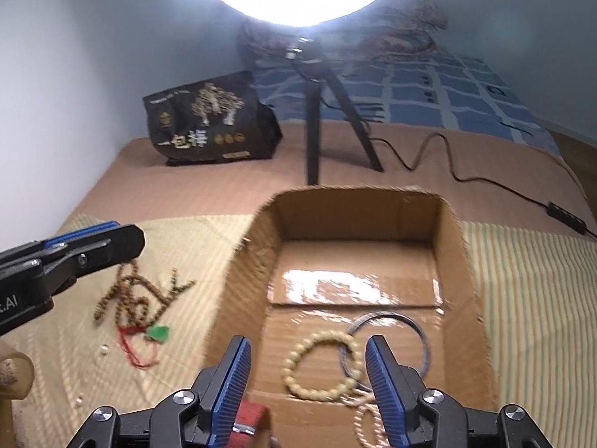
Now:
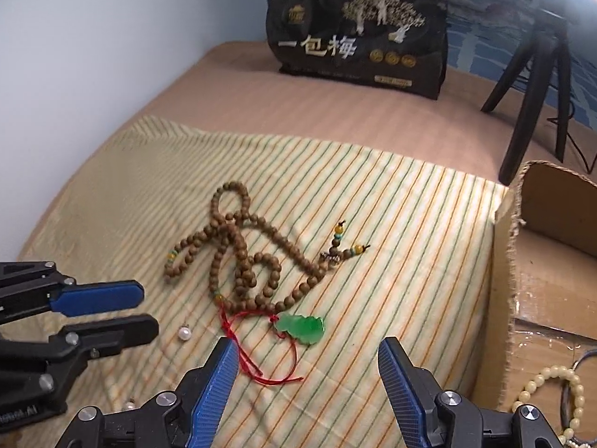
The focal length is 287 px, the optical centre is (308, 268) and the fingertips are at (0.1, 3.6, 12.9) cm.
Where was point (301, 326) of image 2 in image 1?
[157, 332]
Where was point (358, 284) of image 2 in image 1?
[188, 303]
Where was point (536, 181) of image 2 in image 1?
[292, 205]
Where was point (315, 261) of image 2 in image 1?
[167, 296]
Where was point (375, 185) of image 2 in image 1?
[205, 240]
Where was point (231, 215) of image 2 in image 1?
[127, 278]
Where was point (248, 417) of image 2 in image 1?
[134, 388]
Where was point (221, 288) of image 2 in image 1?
[122, 321]
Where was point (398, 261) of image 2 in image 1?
[212, 285]
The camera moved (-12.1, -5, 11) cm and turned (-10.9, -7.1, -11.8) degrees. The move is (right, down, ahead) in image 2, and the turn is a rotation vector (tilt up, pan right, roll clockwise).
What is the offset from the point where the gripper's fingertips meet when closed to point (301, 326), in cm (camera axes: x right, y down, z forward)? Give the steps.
In image 1: (157, 332)
Lens distortion: too large to triangulate
Depth by eye ≈ 17.1 cm
Right of the camera = (x - centre x) · depth / focal length = (301 - 308) · 17.1 / 287 = -0.4 cm
Down from the camera = (y - centre y) · depth / focal length = (326 - 268) · 17.1 / 287 = 3.5 cm
From the fingertips = (right, down, depth) - fingertips = (-0.4, 3.5, 17.1) - (0.1, 3.6, 12.9) = (-0.5, -0.1, 4.2) cm
Between the fingers? no
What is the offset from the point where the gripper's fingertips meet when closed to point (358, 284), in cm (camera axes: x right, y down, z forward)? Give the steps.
In image 1: (188, 303)
Lens distortion: too large to triangulate
Depth by eye ≈ 17.9 cm
Right of the camera = (x - centre x) · depth / focal length = (358 - 308) · 17.9 / 287 = 3.1 cm
Down from the camera = (y - centre y) · depth / focal length = (284 - 268) · 17.9 / 287 = 1.0 cm
From the fingertips = (right, down, depth) - fingertips = (3.1, 1.0, 17.9) - (0.1, 3.6, 12.9) = (3.0, -2.6, 5.0) cm
Between the fingers? no
